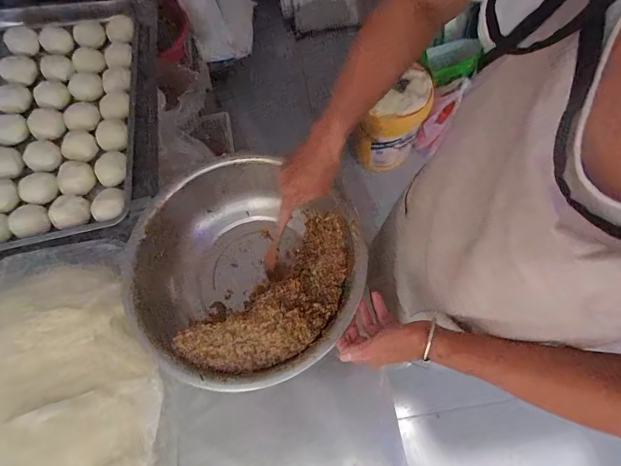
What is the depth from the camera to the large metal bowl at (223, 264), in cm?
60.6
